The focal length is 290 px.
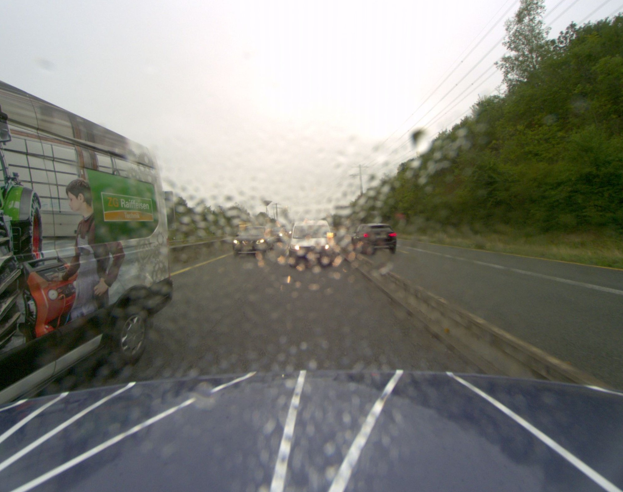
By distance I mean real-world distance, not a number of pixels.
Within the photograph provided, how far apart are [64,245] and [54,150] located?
825mm

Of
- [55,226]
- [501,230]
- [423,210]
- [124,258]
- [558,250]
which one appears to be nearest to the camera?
[55,226]

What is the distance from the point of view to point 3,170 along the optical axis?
6.32 feet

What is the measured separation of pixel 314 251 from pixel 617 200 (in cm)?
1287

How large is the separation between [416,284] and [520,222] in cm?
1377

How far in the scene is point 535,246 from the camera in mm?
14699

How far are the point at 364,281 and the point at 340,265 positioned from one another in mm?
3496

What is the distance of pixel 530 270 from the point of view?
9494 millimetres

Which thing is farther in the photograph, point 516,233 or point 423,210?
point 423,210

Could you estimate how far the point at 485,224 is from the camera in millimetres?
20322

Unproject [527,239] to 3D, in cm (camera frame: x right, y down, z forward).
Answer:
(1218, -40, 1649)

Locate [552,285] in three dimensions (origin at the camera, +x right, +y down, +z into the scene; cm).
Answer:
(606, 96, 745)

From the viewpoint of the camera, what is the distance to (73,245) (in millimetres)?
2450

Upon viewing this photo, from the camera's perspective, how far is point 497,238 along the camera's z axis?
61.4 feet

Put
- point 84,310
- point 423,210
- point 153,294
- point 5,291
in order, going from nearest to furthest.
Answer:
point 5,291 < point 84,310 < point 153,294 < point 423,210

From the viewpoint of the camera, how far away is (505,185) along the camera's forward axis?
63.8ft

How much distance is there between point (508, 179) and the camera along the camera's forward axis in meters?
19.2

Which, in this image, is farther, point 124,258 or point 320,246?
point 320,246

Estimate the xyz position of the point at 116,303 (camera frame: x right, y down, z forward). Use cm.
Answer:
(-206, 60, 299)

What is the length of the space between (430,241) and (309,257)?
15.0 m

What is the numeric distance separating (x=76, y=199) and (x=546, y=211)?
63.7 feet

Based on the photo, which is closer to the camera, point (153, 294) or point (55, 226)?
point (55, 226)

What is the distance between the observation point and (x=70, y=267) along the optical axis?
2.42 m
